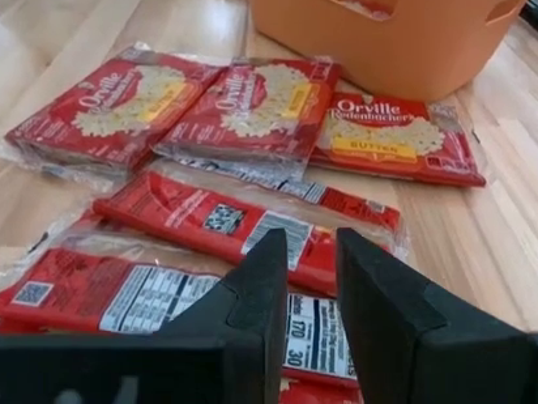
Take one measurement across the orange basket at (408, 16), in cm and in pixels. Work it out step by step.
Real size ~ 26.4 cm
Edge pixels: (252, 16), (515, 16)
Size in the image = 515 - 252 = 263 px
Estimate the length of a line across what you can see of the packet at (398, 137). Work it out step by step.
Real size ~ 11.5 cm
Edge pixels: (322, 127), (469, 148)
Size in the image = sqrt((469 - 322)**2 + (148 - 127)**2) = 148 px
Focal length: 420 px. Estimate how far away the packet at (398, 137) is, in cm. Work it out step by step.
Distance = focal length * real size / size in the image = 420 * 11.5 / 148 = 32.6 cm
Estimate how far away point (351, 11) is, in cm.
36.6
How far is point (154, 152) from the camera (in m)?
0.297
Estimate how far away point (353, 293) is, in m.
0.091
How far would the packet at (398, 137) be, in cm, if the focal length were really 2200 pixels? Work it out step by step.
Distance = focal length * real size / size in the image = 2200 * 11.5 / 148 = 170.9 cm
